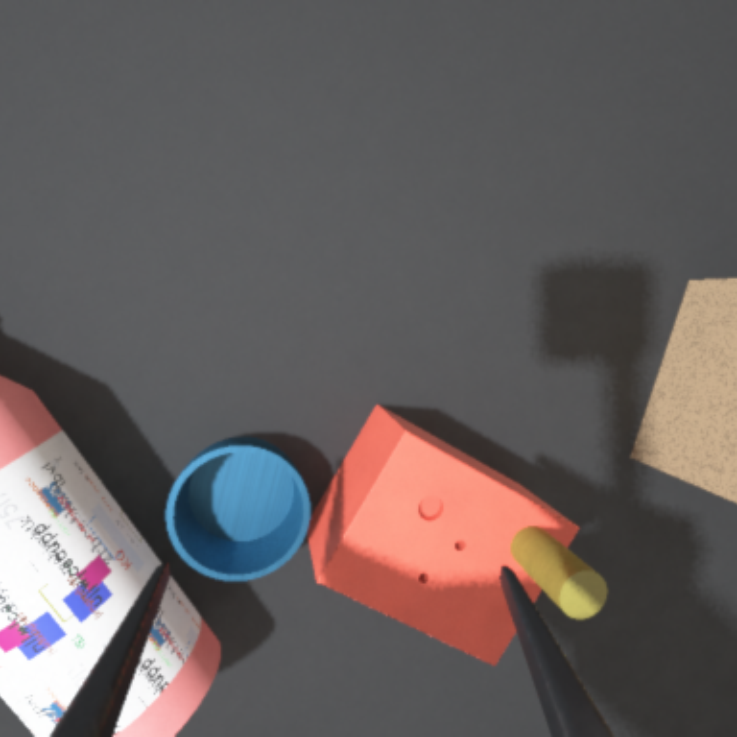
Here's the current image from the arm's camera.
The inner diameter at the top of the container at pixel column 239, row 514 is 5.2 centimetres.
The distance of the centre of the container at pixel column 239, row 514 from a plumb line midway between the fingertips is 3.4 centimetres.
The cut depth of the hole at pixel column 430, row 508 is 0.4 centimetres.
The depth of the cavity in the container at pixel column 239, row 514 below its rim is 2.5 centimetres.
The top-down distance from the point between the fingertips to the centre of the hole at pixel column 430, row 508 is 4.7 centimetres.
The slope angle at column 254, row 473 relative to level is 0 deg.
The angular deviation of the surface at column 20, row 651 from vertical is 86 deg.
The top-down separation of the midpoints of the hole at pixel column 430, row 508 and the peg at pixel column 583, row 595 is 4.5 centimetres.
